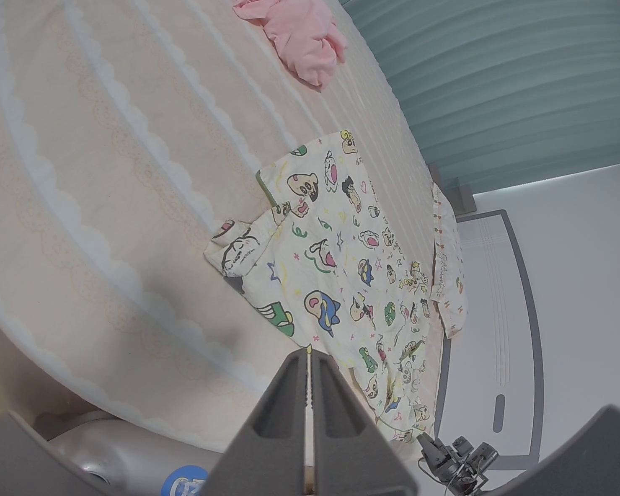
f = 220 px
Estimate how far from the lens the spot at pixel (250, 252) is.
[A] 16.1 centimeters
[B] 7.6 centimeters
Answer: A
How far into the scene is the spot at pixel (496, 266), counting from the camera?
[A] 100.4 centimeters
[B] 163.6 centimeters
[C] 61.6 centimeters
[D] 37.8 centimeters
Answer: A
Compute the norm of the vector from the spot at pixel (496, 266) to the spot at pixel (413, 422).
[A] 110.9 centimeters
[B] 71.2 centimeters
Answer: A
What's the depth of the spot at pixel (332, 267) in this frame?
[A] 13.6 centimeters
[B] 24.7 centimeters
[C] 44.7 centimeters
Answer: B
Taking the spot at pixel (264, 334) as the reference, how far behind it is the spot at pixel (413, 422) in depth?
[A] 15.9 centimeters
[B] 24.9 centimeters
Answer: A
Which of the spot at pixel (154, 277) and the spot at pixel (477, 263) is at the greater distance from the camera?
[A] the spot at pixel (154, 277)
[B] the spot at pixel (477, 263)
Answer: B
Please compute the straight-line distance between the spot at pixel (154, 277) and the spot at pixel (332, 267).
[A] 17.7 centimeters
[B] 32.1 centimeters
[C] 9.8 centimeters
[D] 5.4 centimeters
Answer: A
